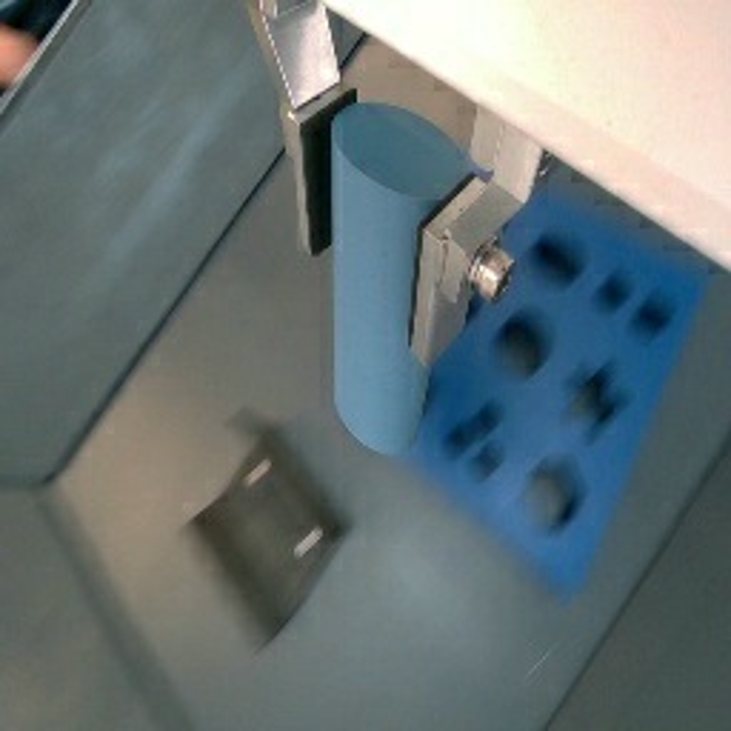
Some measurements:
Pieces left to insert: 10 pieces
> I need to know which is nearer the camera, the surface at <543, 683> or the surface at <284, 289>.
The surface at <543, 683>
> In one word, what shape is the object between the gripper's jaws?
Cylinder
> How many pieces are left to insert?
There are 10 pieces left to insert.
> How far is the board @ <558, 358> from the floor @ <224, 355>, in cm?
34.4cm
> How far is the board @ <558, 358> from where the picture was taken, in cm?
37.7cm
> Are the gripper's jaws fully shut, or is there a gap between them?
Partly open, with a gap
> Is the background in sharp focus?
No, the background looks blurry.
